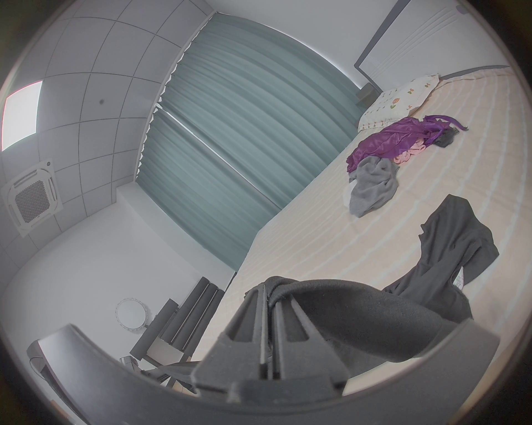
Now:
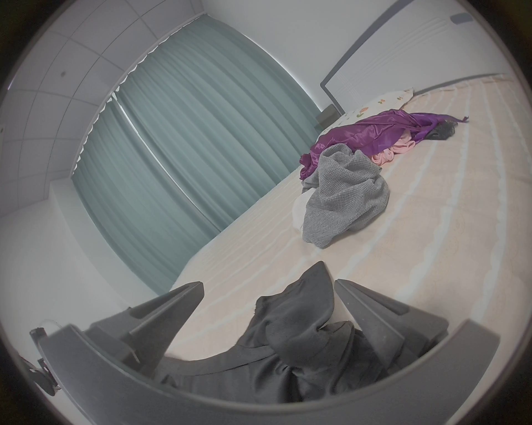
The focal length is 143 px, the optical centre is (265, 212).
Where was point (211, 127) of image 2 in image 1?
[260, 120]
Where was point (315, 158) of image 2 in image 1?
[355, 160]
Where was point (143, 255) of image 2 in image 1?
[213, 234]
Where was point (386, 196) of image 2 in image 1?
[393, 190]
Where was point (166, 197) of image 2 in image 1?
[230, 184]
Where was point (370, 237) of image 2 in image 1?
[381, 212]
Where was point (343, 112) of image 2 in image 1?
[381, 91]
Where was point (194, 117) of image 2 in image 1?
[243, 113]
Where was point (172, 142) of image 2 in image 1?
[228, 138]
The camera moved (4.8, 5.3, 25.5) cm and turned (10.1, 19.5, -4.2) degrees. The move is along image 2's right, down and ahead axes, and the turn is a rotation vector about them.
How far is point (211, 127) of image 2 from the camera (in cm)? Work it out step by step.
In image 1: (260, 120)
Lens distortion: too large to triangulate
Depth by eye ≈ 125.4 cm
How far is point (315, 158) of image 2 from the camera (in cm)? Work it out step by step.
In image 1: (355, 160)
Lens distortion: too large to triangulate
Depth by eye ≈ 34.5 cm
